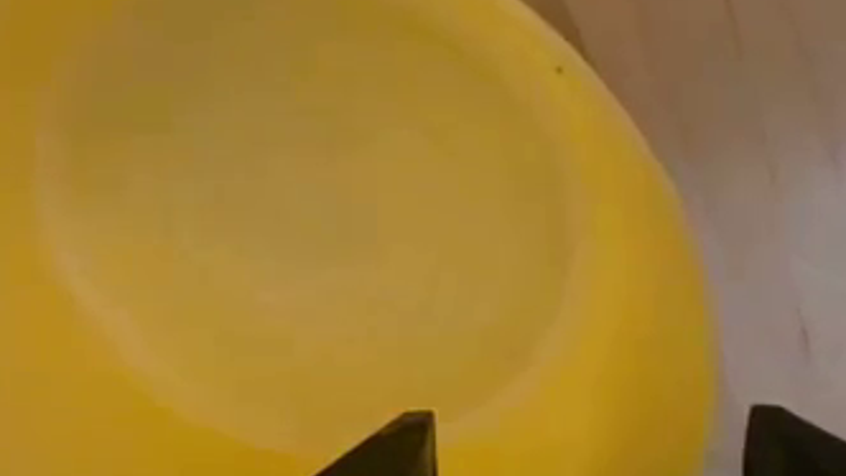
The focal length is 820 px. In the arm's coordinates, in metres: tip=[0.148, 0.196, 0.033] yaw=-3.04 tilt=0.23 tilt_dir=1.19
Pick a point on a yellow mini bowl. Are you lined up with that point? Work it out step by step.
Yellow mini bowl: at (184, 192)
Going straight down, the gripper lands at: (589, 341)
Offset right in the picture ~ -0.065 m
Offset up in the picture ~ 0.019 m
Picture right, in the arm's axes = (cos(yaw), sin(yaw)) = (cos(-3.04), sin(-3.04)) = (-0.995, -0.101)
Picture up, in the arm's axes = (-sin(yaw), cos(yaw)) = (0.101, -0.995)
Move = offset right * picture right + offset up * picture up = -0.065 * (-0.995, -0.101) + 0.019 * (0.101, -0.995) = (0.067, -0.012) m
Target = tip + move = (0.148, 0.196) + (0.067, -0.012) = (0.215, 0.184) m
Length of the move = sqrt(0.067**2 + (-0.012)**2) = 0.068 m
Lined up (within 0.02 m)? 0.068 >= 0.02, so no
